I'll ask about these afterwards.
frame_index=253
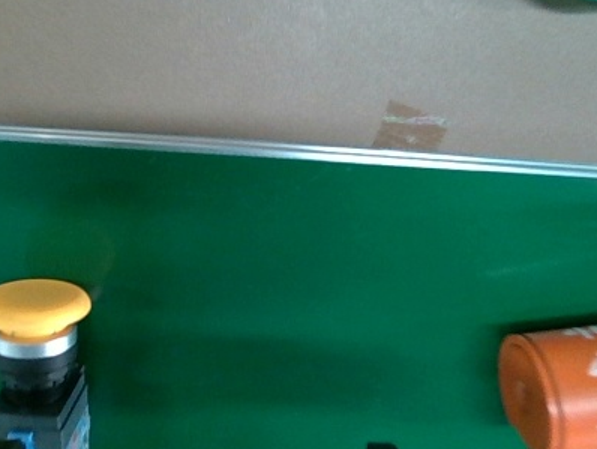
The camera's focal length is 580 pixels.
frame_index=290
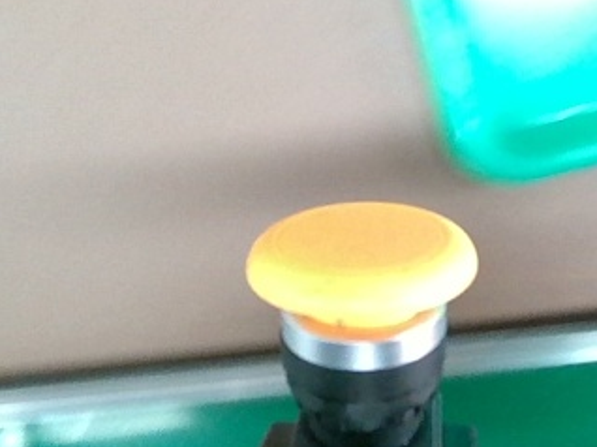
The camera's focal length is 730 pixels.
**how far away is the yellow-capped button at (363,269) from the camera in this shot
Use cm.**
11.9 centimetres

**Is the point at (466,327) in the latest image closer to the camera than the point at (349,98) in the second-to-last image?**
No

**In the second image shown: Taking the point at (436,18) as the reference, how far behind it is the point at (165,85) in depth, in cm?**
5.6 centimetres

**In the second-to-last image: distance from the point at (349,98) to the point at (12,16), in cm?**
15.3 centimetres

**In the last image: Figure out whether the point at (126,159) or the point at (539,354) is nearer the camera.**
The point at (539,354)

